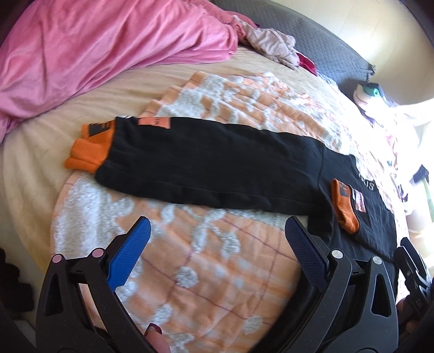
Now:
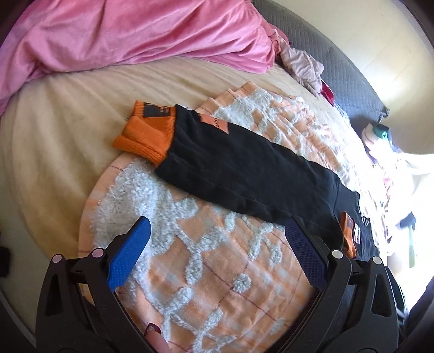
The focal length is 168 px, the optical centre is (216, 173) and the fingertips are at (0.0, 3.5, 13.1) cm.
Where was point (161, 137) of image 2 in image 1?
[99, 150]
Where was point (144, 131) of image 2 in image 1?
[85, 148]
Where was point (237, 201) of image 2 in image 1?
[172, 191]
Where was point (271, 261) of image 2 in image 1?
[224, 251]
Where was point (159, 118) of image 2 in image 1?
[101, 134]
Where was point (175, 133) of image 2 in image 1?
[113, 142]
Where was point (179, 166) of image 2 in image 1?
[111, 170]
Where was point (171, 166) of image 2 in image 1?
[104, 171]
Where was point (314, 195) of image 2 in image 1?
[285, 169]
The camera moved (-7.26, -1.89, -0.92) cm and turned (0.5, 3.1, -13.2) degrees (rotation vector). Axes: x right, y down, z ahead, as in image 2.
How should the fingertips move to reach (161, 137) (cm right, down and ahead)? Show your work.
In image 1: (99, 150)
Lens distortion: too large to triangulate
Estimated depth ~ 15.0 cm
Right of the camera ~ -5.2 cm
Down from the camera ~ -3.4 cm
From the fingertips = (right, down, depth) - fingertips = (-5.2, -3.4, 15.0) - (0.0, 3.5, 13.1) = (-5.2, -6.9, 1.9) cm
Between the fingers? no
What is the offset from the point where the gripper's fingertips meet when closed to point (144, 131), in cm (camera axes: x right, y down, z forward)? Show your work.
In image 1: (85, 148)
Lens distortion: too large to triangulate
Estimated depth ~ 14.0 cm
Right of the camera ~ -6.6 cm
Down from the camera ~ -3.8 cm
From the fingertips = (right, down, depth) - fingertips = (-6.6, -3.8, 14.0) - (0.0, 3.5, 13.1) = (-6.6, -7.3, 0.9) cm
Between the fingers? no
